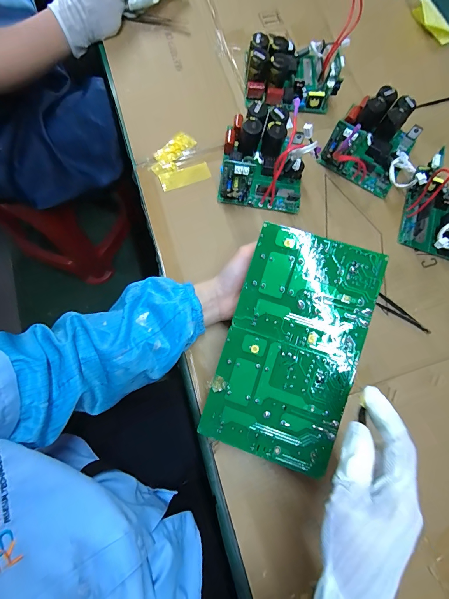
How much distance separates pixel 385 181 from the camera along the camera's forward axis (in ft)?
1.526

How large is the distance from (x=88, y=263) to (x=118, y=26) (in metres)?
0.729

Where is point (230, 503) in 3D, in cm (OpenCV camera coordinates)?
(0.7, 23.1, 34.4)

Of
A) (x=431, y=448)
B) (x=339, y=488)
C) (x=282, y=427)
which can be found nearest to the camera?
(x=339, y=488)

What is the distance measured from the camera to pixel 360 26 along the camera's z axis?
2.093ft

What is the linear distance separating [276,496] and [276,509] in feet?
0.042

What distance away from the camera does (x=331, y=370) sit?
1.037 feet

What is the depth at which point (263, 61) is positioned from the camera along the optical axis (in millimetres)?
459

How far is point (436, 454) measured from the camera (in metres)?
0.375

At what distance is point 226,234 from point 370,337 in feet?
1.001

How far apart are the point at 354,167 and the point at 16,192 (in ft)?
2.136

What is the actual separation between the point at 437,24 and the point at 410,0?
0.280 feet

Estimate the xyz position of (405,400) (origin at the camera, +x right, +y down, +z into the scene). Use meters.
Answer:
(0.233, 0.130, 0.389)

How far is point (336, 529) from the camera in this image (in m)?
0.211

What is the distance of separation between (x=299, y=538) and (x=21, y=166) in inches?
29.09

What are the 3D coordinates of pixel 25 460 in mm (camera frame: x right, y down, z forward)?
(-155, 125, 236)

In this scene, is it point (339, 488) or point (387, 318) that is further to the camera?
point (387, 318)

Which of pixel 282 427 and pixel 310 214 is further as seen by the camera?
pixel 310 214

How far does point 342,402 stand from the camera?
313 millimetres

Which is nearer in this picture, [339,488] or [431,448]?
[339,488]

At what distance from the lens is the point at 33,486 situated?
23.6 cm

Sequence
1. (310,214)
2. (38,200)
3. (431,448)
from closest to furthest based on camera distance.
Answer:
(431,448) < (310,214) < (38,200)

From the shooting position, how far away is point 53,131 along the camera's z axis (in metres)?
0.573
